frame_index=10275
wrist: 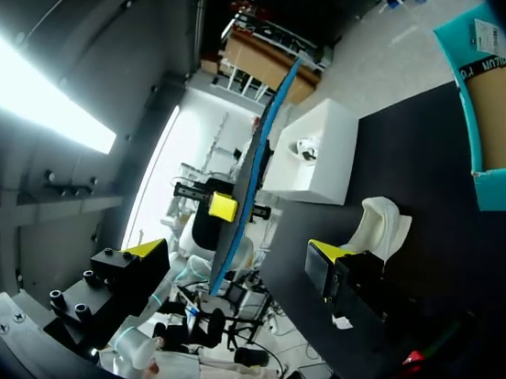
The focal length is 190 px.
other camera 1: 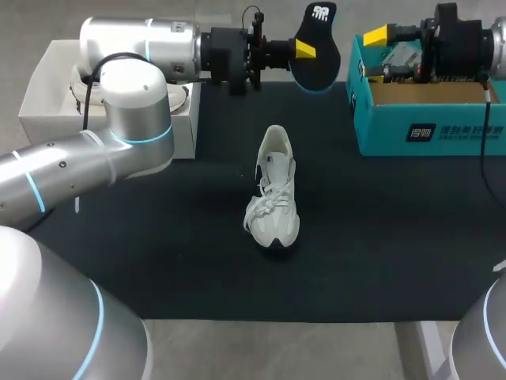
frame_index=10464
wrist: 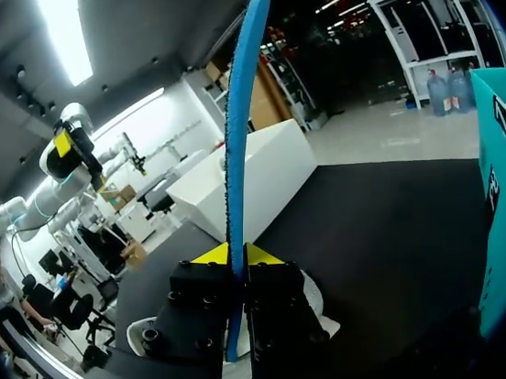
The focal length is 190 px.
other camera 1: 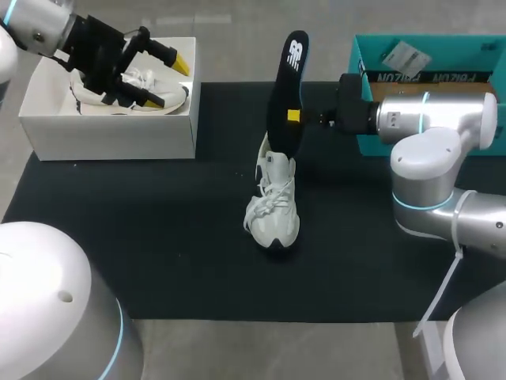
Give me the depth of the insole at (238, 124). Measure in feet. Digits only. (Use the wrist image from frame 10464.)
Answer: 0.2
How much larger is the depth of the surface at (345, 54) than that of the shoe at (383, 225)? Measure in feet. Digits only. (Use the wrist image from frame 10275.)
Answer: 6.2
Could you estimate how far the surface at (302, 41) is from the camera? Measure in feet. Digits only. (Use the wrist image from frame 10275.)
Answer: 8.5
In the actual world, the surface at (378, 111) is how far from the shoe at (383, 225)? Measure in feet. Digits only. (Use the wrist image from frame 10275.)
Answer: 1.3
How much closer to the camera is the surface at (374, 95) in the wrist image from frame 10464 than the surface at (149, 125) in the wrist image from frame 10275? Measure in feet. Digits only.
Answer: 5.4
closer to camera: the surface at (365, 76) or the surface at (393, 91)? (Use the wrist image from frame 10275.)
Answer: surface at (393, 91)
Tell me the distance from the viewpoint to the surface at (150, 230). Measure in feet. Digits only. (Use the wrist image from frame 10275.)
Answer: 14.4
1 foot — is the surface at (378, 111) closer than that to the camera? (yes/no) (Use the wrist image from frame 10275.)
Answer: No.
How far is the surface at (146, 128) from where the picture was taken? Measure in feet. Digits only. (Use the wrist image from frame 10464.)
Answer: 12.8
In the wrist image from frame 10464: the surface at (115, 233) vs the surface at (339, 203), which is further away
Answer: surface at (115, 233)
